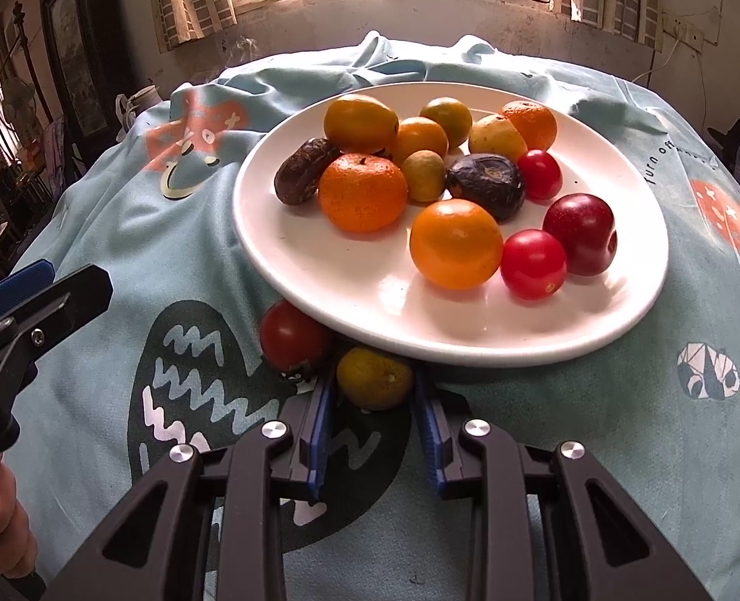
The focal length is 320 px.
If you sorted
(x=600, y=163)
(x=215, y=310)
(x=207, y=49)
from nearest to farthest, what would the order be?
(x=215, y=310) < (x=600, y=163) < (x=207, y=49)

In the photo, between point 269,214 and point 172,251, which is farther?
point 172,251

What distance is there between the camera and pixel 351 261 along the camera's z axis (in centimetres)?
15.2

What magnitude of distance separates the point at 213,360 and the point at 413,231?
0.354ft

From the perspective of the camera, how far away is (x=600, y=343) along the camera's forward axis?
8.7cm

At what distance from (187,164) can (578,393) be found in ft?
1.061

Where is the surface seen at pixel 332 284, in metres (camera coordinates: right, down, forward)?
(-0.017, -0.007, 0.141)

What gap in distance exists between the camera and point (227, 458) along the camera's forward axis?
72 mm

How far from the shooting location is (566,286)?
0.429 feet

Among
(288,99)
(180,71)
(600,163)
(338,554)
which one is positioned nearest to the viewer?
(338,554)

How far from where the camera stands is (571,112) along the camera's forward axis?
0.207 metres

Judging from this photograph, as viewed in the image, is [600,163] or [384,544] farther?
[600,163]

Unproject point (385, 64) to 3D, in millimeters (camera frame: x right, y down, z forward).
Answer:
(16, -270, 294)

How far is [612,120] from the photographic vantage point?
0.688ft

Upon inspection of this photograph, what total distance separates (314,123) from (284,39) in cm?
97.8

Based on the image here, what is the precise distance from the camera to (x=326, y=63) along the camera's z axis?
0.397 meters

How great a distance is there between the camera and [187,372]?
0.135 metres

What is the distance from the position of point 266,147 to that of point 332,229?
0.080m

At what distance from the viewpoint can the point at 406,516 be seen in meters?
0.094

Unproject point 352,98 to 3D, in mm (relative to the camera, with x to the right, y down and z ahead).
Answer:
(-10, -113, 154)

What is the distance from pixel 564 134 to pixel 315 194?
7.74 inches

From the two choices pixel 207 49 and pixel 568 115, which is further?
pixel 207 49

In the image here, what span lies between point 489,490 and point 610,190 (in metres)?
0.207
